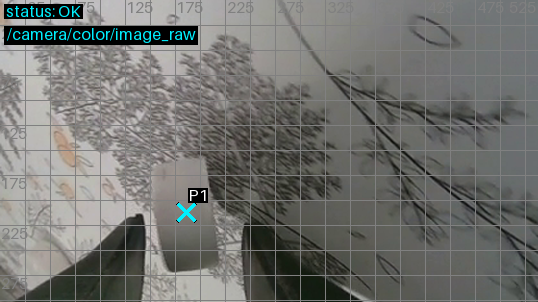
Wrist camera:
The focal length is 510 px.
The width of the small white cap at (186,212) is 0.6 inches.
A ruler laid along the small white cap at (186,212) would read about 1.2 inches.
